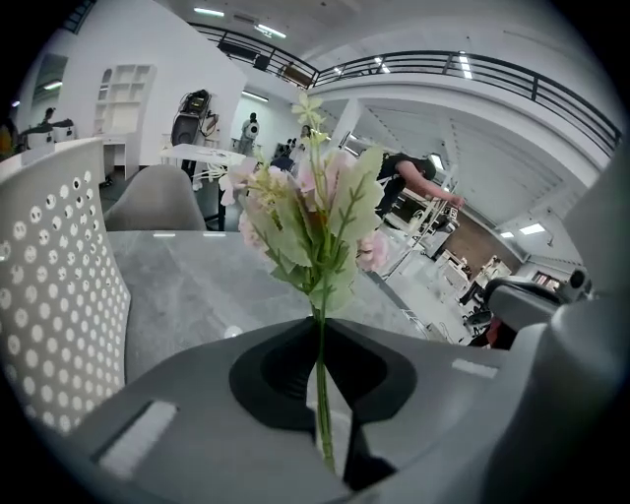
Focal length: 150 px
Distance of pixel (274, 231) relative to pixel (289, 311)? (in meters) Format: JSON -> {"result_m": 0.193}
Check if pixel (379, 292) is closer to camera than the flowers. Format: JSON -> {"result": false}
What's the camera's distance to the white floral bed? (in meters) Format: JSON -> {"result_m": null}
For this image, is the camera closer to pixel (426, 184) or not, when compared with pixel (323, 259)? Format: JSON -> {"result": false}
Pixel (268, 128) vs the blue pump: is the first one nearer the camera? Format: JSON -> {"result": null}
